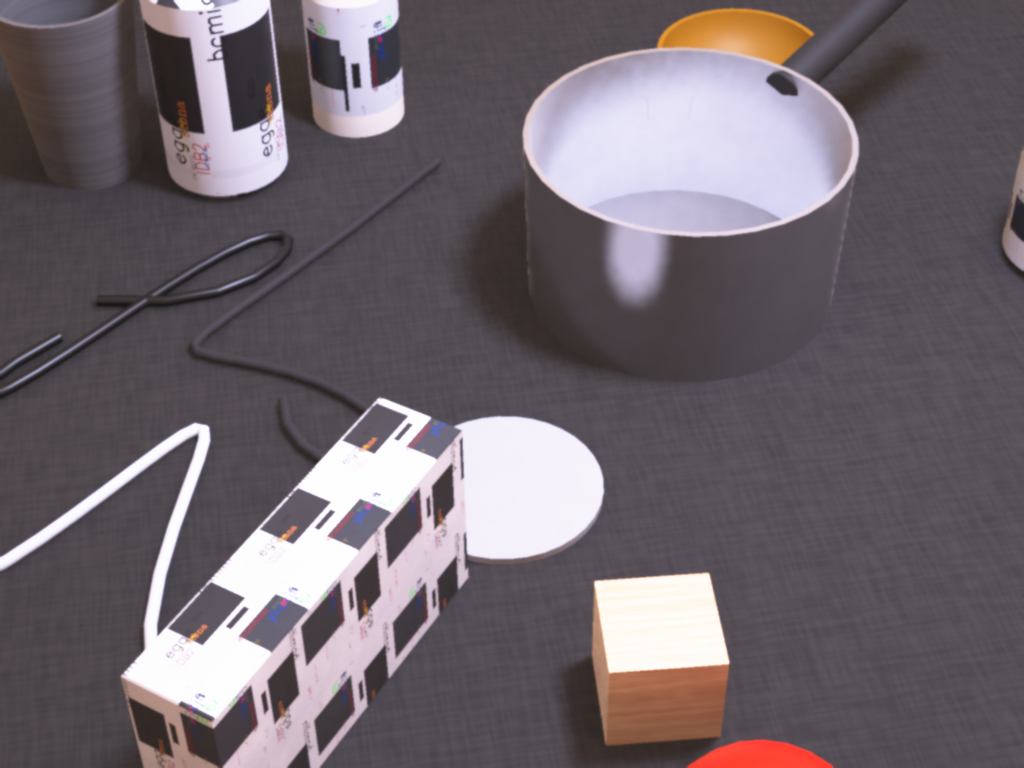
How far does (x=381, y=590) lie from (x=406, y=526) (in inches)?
1.10

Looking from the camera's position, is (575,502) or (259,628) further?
(575,502)

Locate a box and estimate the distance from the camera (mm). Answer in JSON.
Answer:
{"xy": [311, 605], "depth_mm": 650}

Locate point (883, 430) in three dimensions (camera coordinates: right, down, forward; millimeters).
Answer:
(184, 23, 852)

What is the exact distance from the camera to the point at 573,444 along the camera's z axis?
84.1 cm

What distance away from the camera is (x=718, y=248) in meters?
0.820

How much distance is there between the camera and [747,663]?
745 millimetres

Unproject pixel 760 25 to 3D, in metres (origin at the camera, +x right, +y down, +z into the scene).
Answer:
(0.158, -0.228, 1.095)

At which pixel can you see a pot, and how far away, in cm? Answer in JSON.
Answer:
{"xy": [695, 176], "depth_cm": 99.0}

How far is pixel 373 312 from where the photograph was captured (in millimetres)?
924

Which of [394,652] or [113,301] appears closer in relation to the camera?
[394,652]

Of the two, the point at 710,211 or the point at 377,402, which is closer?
the point at 377,402

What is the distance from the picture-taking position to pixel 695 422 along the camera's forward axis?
0.858 meters

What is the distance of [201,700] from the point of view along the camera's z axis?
617mm

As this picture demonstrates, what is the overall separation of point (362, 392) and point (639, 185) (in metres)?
0.223

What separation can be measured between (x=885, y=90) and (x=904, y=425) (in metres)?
0.307

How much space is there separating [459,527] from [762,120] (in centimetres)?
32.8

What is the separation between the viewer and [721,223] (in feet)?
3.192

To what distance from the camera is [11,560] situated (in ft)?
2.585
